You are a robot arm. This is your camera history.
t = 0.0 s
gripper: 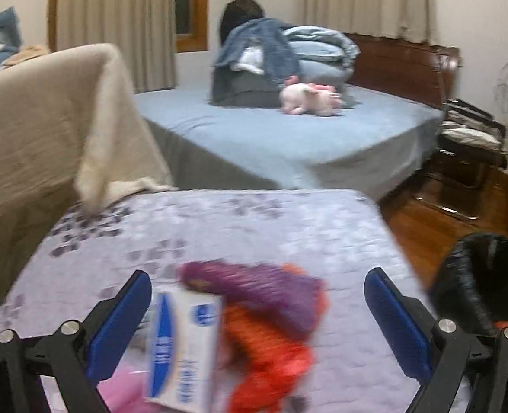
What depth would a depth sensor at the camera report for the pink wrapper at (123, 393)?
Depth: 16.5 cm.

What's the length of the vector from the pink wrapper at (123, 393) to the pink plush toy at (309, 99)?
It comes to 127.8 cm.

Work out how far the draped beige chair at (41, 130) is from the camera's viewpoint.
Its depth is about 36.3 cm.

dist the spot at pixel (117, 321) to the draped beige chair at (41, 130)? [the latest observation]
Just about 48.9 cm.

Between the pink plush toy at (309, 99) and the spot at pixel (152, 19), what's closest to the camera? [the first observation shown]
Going with the pink plush toy at (309, 99).

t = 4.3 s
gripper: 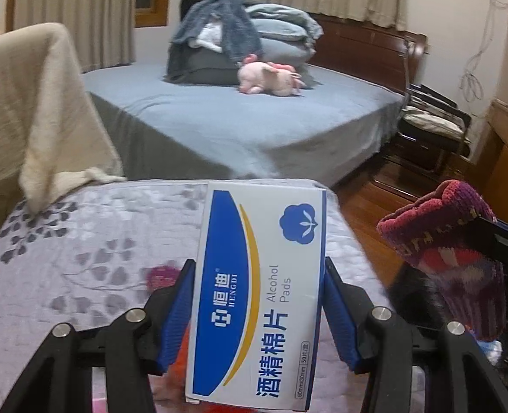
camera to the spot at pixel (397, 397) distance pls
4.4 cm.

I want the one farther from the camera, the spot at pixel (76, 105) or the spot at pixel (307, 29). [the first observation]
The spot at pixel (307, 29) is further away.

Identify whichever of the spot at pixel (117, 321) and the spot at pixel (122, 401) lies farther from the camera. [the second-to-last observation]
I'd go with the spot at pixel (122, 401).

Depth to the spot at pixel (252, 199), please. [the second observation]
The camera is 11.8 cm from the spot at pixel (252, 199).

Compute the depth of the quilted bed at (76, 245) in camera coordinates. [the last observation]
30.6 cm.

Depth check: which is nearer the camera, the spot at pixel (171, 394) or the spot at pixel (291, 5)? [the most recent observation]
Should be the spot at pixel (171, 394).

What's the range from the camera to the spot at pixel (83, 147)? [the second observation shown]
Around 46.4 cm.

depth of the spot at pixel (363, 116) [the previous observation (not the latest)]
Somewhere near 126.0 cm.

